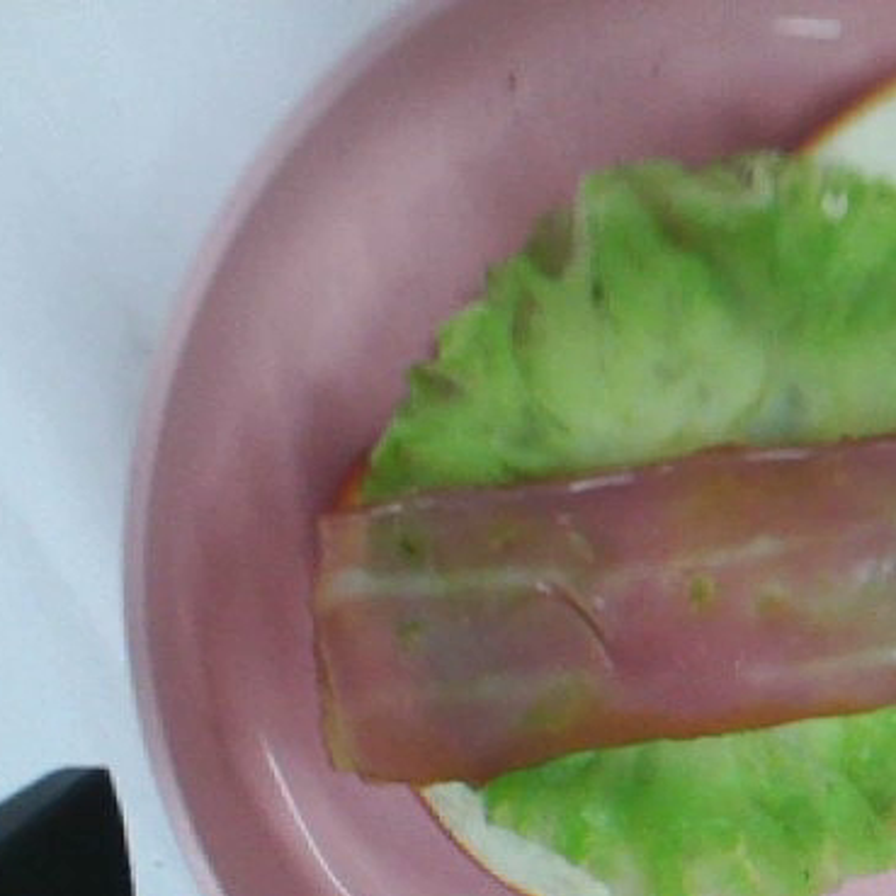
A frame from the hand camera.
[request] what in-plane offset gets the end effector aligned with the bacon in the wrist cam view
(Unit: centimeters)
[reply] Right: 1.9 cm / up: 0.0 cm.
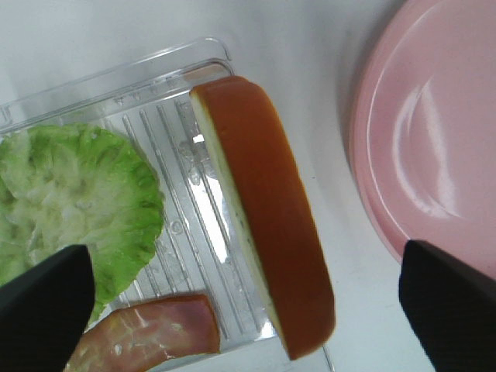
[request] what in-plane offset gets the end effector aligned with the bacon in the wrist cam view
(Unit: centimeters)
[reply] Left: 6.8 cm / down: 11.9 cm.
